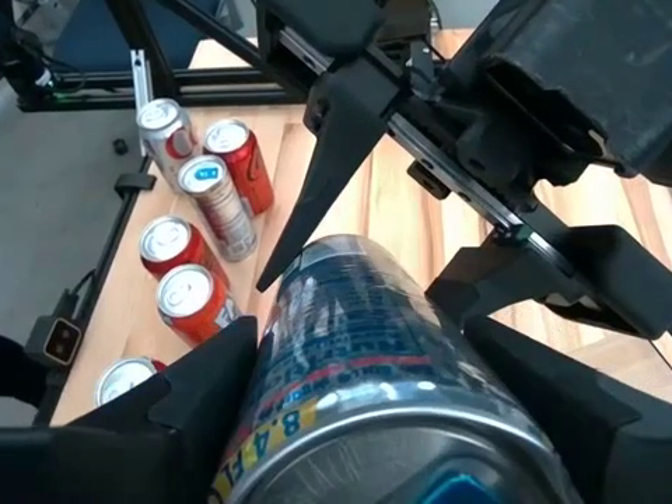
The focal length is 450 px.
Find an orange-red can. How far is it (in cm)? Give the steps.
Location: (174, 245)
Edges: (139, 245), (211, 251)
Span in pixels = √((211 - 139)² + (251 - 245)²) = 72 px
Actual span ≈ 7.2 cm
Depth = focal length × actual span / span in pixels = 450 × 7.2 / 72 = 45.0 cm
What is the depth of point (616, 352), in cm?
32.1
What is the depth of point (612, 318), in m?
0.173
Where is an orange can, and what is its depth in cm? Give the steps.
Location: (195, 303)
Edges: (166, 321), (222, 281)
Span in pixels = √((222 - 166)² + (321 - 281)²) = 69 px
Actual span ≈ 6.1 cm
Depth = focal length × actual span / span in pixels = 450 × 6.1 / 69 = 39.8 cm
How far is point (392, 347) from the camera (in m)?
0.070
